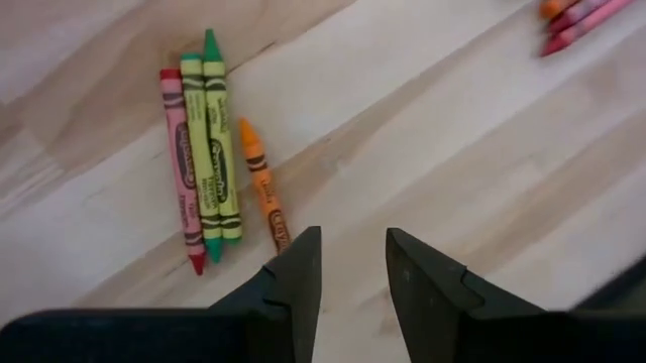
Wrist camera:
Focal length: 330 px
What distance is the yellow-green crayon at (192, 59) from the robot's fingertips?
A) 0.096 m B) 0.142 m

A

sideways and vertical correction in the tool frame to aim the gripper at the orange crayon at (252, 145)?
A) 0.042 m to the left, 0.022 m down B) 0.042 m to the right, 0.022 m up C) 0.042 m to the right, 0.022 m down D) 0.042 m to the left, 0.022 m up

D

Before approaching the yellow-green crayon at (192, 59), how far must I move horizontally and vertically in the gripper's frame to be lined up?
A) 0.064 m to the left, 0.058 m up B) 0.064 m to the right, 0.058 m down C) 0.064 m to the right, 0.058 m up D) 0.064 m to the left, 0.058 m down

A

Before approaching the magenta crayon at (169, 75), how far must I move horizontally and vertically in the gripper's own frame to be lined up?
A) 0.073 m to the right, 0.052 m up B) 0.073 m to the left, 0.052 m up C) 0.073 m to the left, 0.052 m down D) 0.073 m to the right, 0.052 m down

B

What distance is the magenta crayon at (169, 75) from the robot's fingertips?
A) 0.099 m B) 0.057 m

A

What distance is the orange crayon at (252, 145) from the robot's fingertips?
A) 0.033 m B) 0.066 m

B

